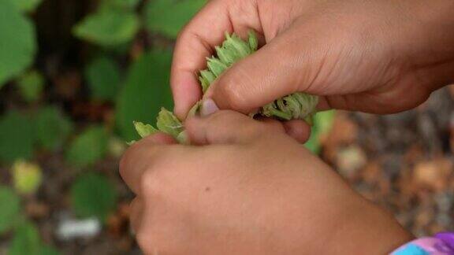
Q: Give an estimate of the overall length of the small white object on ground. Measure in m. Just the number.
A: 0.033
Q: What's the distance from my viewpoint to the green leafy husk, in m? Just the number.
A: 0.532
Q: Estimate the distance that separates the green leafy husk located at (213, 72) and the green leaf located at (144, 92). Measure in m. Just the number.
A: 0.162
